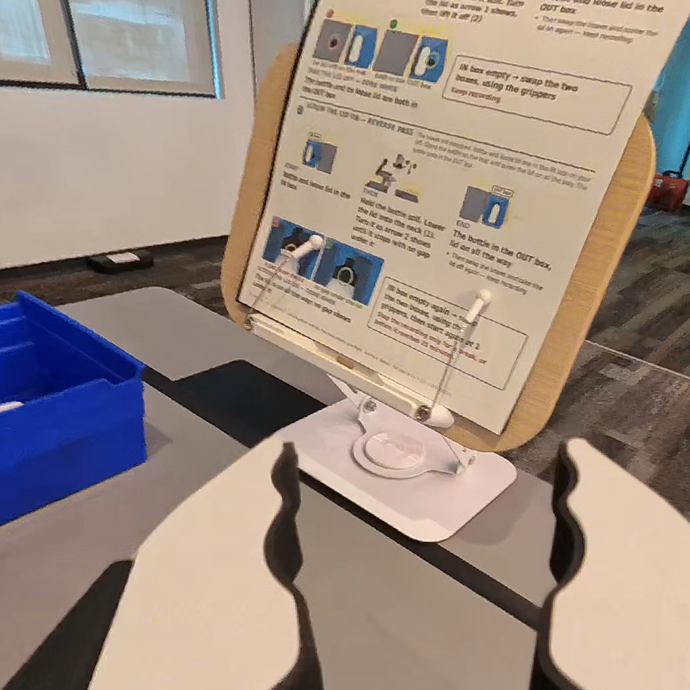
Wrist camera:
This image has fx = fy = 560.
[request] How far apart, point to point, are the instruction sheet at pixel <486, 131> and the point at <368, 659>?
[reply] 14.5in
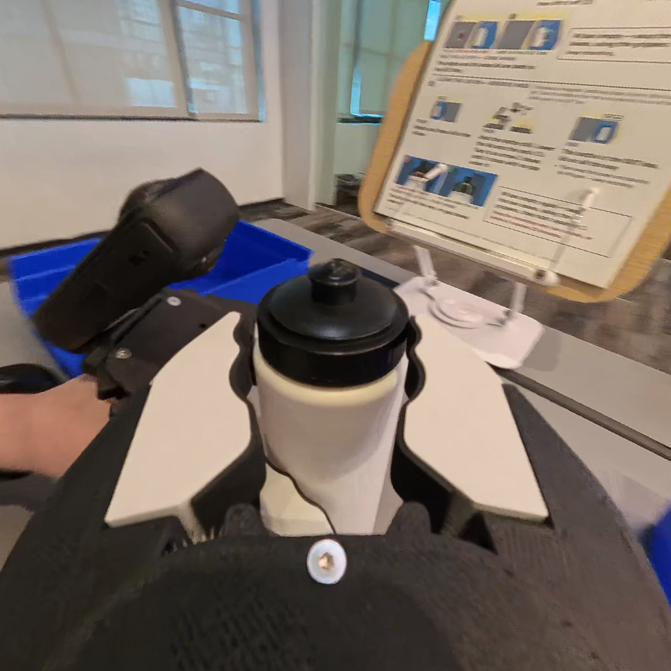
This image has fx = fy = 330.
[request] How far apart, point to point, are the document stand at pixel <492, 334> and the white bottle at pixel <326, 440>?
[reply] 17.1in
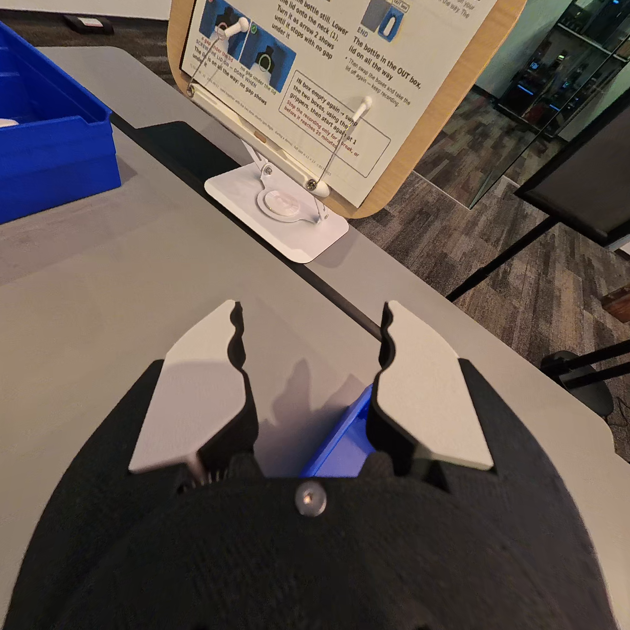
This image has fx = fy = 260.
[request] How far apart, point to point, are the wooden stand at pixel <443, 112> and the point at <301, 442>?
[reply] 13.7in
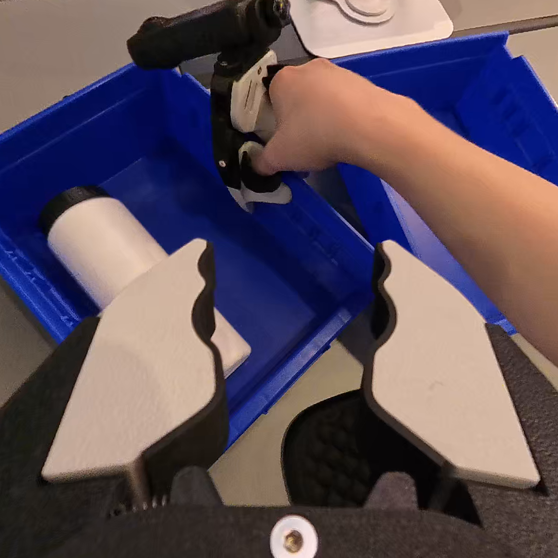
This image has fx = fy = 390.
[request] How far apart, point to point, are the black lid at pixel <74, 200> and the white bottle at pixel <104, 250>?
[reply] 2.1in
